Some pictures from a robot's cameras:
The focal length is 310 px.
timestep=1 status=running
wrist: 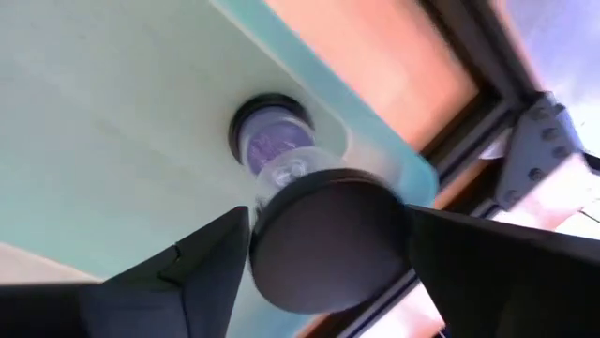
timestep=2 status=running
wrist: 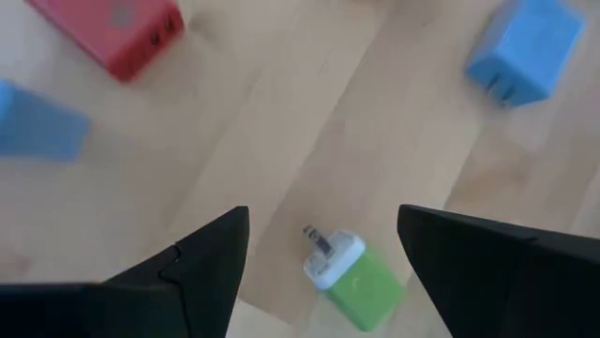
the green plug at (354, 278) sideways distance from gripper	right by 1.7 cm
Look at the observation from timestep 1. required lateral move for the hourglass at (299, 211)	left
